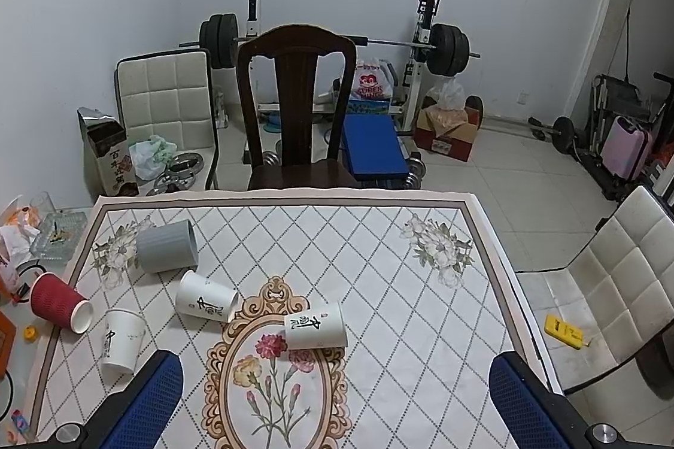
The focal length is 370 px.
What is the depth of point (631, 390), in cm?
114.2
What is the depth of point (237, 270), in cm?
64.6
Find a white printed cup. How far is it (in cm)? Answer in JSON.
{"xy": [316, 328], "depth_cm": 51.8}
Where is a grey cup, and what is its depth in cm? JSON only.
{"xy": [166, 248], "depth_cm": 58.4}
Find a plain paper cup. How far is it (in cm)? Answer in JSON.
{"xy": [123, 326], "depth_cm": 48.4}
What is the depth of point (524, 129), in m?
2.648
